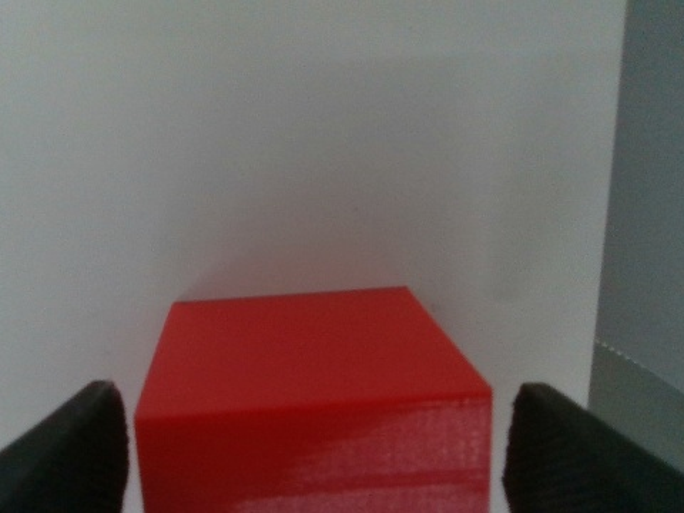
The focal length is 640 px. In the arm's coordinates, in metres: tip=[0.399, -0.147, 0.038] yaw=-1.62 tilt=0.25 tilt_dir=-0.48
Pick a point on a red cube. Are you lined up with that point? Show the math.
Red cube: at (307, 385)
Where the gripper would land: (315, 433)
Gap right in the image ≈ -0.004 m
Gap up in the image ≈ 0.016 m
Image right, in the arm's axes = (cos(yaw), sin(yaw)) = (cos(-1.62), sin(-1.62)) = (-0.049, -0.999)
Image up, in the arm's axes = (-sin(yaw), cos(yaw)) = (0.999, -0.049)
Move = gap right · image right + gap up · image up = -0.004 · (-0.049, -0.999) + 0.016 · (0.999, -0.049) = (0.016, 0.003) m
Target = tip + move = (0.399, -0.147) + (0.016, 0.003) = (0.415, -0.144) m
Distance to move = √(0.016² + 0.003²) = 0.016 m
Lined up (within 0.02 m)? 0.016 < 0.02, so yes
